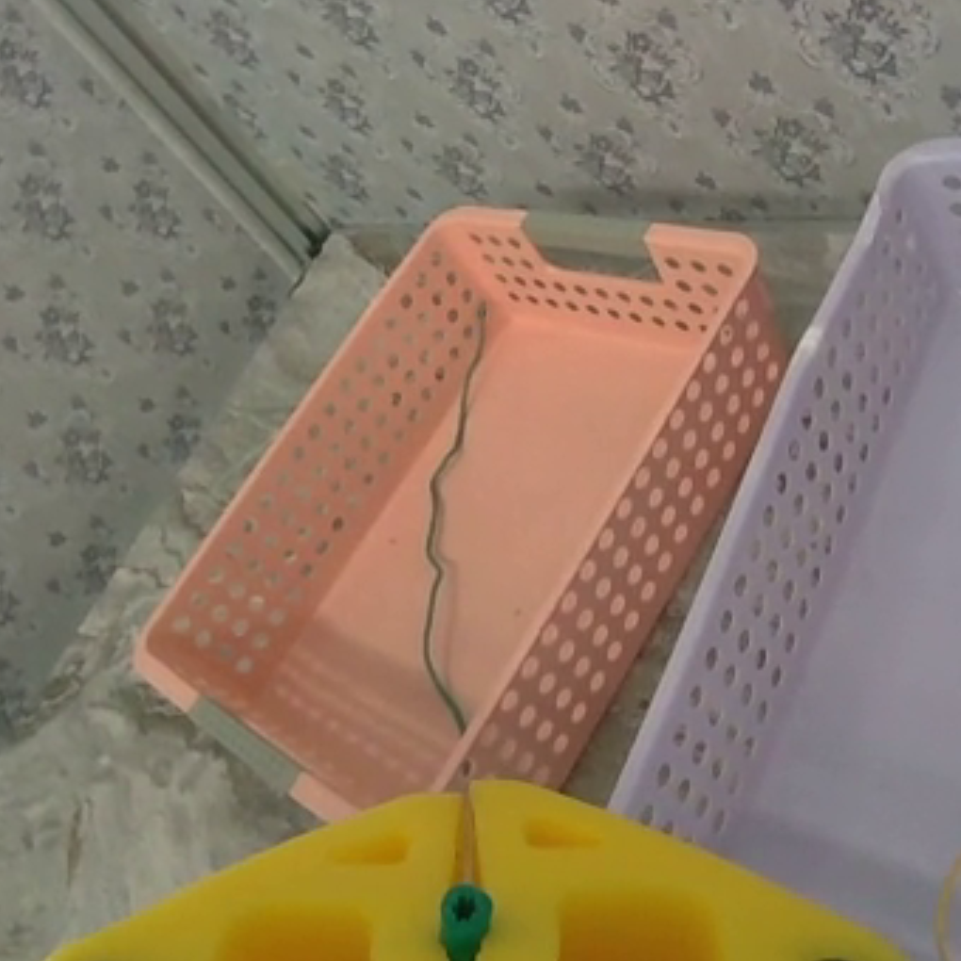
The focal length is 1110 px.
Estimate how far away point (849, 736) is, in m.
0.412
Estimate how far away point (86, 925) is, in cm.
56.6
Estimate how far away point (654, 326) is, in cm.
56.7
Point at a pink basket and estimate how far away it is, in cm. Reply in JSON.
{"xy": [363, 566], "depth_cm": 60.3}
